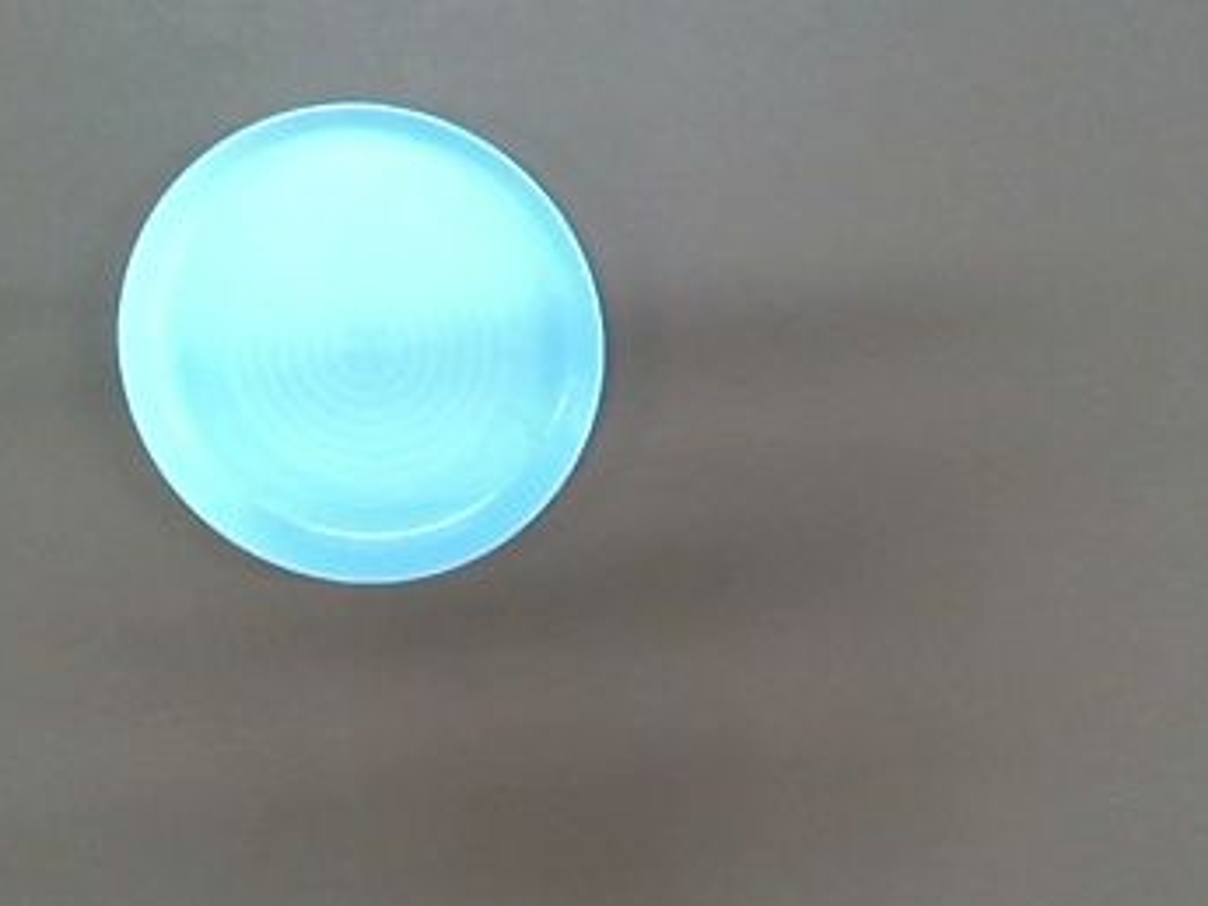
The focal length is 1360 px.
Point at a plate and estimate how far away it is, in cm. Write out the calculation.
Pixel: (362, 351)
Opposite edges: (120, 344), (604, 344)
Size in pixels = 604 - 120 = 484 px
Physical size ≈ 18.6 cm
Depth = focal length × physical size / size in pixels = 1360 × 18.6 / 484 = 52.3 cm
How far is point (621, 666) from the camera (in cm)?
59.0
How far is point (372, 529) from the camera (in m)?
0.559
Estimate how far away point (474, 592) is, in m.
0.576
